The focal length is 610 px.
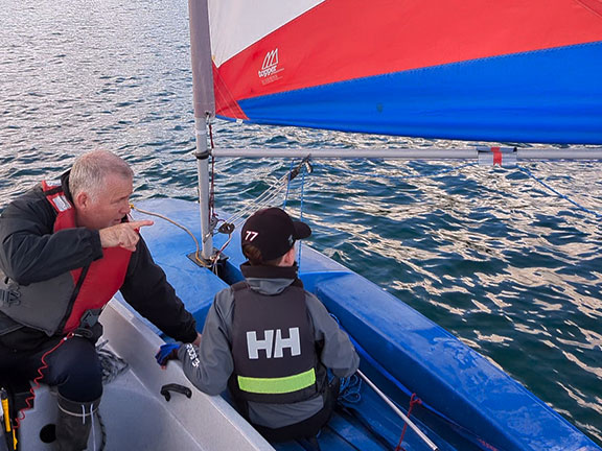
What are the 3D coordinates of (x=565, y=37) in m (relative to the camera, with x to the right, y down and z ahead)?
(0.79, -0.56, 1.85)

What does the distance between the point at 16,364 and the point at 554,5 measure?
83.6 inches

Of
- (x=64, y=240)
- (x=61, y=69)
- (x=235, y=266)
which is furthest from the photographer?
(x=61, y=69)

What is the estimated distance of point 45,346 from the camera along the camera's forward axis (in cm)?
218

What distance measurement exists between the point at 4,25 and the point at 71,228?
1804cm

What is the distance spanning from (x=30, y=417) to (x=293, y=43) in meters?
1.67

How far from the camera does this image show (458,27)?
6.53ft

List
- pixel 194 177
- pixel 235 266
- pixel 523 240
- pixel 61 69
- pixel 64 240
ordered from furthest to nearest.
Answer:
pixel 61 69
pixel 194 177
pixel 523 240
pixel 235 266
pixel 64 240

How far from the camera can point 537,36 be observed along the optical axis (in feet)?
6.20

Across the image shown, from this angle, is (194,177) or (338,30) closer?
(338,30)

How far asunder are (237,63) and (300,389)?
53.2 inches

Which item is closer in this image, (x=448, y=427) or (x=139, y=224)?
(x=139, y=224)

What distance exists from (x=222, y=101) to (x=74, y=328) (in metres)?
1.15

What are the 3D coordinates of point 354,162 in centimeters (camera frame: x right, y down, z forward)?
(63, -74, 720)

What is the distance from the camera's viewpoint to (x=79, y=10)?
21507 mm

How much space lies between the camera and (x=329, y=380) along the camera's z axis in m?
2.72

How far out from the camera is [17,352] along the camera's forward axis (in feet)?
7.00

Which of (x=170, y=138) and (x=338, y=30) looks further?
(x=170, y=138)

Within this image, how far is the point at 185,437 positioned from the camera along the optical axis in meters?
2.20

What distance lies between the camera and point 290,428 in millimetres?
2082

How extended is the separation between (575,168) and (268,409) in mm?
5274

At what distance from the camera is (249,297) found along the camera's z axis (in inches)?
77.0

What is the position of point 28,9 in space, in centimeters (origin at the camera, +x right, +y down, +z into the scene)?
(-952, -755, 2101)
